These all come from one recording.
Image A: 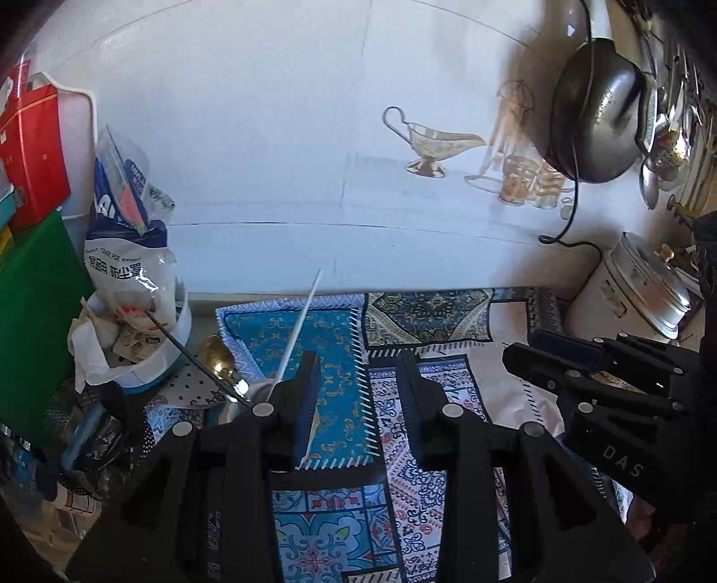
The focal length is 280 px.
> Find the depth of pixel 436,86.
232 mm
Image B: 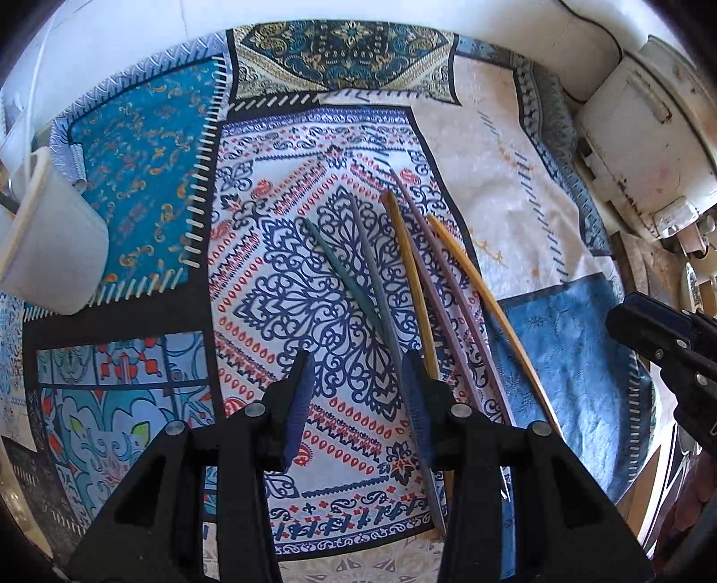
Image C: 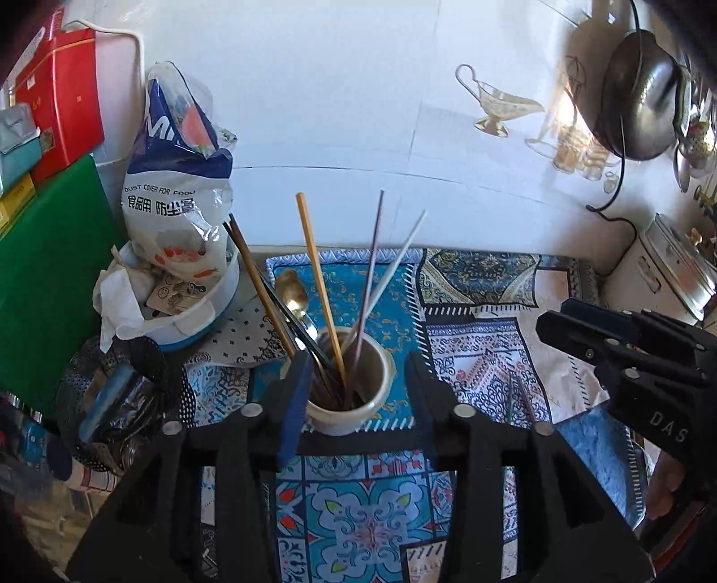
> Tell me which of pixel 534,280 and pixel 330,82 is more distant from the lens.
pixel 534,280
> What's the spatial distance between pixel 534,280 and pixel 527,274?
24 mm
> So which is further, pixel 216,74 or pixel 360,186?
pixel 360,186
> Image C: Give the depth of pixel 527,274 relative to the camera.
445 mm
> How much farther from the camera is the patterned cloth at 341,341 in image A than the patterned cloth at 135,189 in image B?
269 mm
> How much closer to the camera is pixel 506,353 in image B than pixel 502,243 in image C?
250 mm
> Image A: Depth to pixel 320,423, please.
322 mm
